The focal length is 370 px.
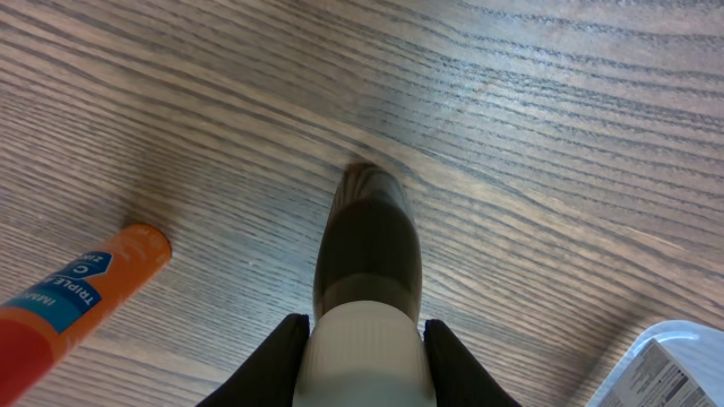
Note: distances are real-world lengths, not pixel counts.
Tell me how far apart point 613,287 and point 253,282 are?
0.600ft

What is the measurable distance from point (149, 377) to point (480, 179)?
221 millimetres

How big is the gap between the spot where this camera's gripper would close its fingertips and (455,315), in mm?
112

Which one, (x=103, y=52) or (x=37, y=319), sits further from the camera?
(x=103, y=52)

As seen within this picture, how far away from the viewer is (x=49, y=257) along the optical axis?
0.194 meters

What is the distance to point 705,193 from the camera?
164 millimetres

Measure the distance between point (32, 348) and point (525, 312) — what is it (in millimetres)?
203

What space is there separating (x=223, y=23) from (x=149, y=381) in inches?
8.19

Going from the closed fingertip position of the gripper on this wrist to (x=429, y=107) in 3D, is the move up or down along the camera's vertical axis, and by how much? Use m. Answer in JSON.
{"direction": "up", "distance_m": 0.075}

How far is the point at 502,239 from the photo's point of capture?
6.95 inches

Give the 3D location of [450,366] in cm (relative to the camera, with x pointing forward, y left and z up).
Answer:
(6.9, -1.6, -3.0)

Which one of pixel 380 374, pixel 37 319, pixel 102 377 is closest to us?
pixel 380 374

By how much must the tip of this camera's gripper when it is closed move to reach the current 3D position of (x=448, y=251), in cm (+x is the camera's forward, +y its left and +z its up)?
(8.5, -4.2, 1.1)

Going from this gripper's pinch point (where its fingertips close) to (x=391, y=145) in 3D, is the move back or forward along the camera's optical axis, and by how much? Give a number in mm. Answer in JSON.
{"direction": "forward", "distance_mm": 69}

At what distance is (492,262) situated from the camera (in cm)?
18.1

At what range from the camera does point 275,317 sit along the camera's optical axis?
0.653 feet

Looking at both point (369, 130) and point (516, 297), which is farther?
point (516, 297)

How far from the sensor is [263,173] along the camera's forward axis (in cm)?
17.2

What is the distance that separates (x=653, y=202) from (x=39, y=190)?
29.5cm

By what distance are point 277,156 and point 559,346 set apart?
0.581 feet

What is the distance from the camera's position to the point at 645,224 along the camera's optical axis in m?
0.170

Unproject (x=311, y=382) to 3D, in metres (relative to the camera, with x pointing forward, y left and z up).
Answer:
(0.070, 0.010, -0.034)

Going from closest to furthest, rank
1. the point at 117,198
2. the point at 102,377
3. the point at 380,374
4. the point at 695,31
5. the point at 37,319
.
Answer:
the point at 380,374 < the point at 37,319 < the point at 695,31 < the point at 117,198 < the point at 102,377

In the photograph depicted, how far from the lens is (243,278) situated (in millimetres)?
192

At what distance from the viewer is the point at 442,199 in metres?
0.172

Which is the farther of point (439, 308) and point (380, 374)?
point (439, 308)

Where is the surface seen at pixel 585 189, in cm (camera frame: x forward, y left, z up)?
(16.6, -10.1, 0.7)
